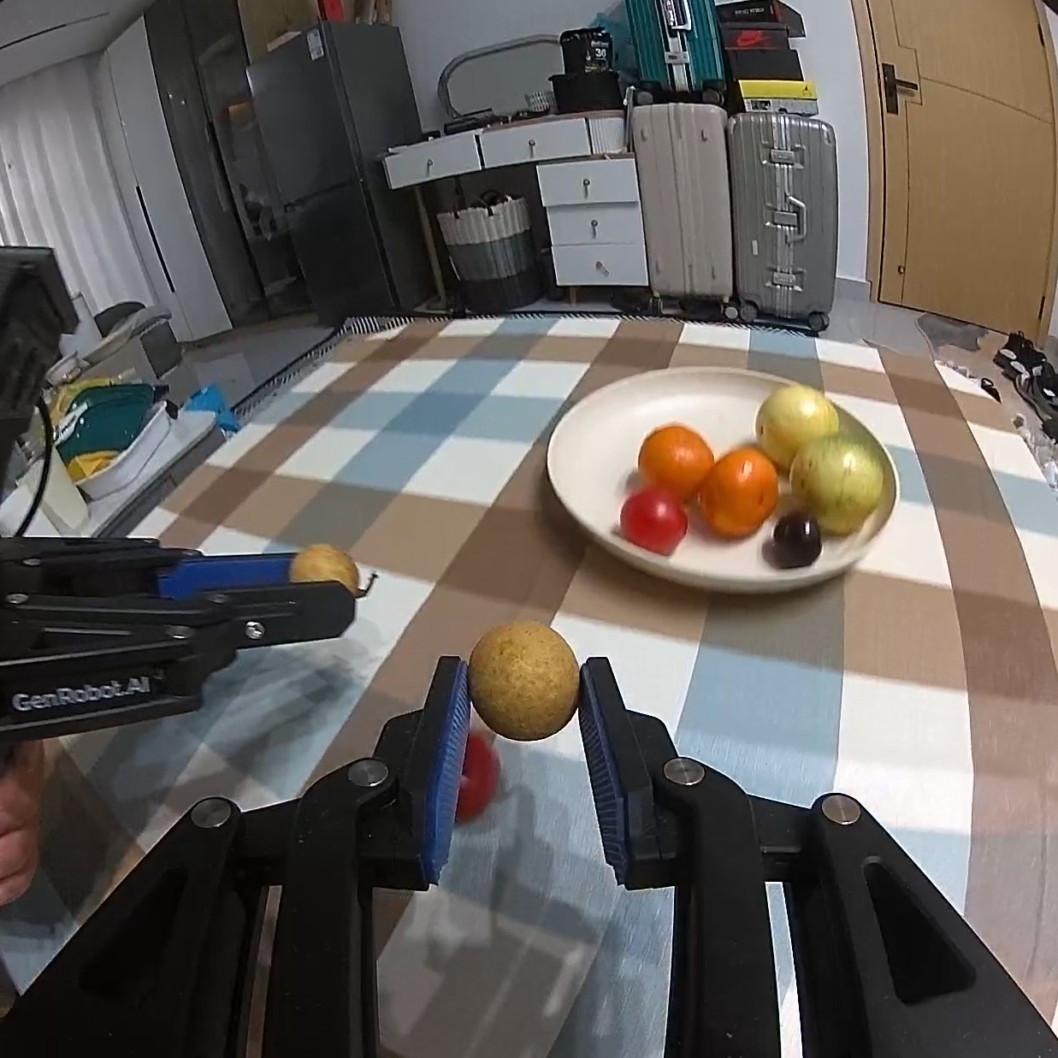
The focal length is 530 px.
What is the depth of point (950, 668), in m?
0.168
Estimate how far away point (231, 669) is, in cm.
23.8
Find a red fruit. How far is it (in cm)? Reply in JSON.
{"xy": [476, 776], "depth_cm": 15.7}
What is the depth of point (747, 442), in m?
0.299
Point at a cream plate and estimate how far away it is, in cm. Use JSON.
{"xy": [583, 459], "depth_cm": 29.8}
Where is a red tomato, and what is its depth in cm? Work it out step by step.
Position in the image: (653, 521)
Edges: (622, 503), (685, 534)
Size in the image = sqrt((685 - 622)^2 + (534 - 503)^2) = 70 px
Real size ≈ 3.2 cm
Depth = focal length * real size / size in the image = 530 * 3.2 / 70 = 24.2 cm
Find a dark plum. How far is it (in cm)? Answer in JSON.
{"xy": [797, 538], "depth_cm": 21.2}
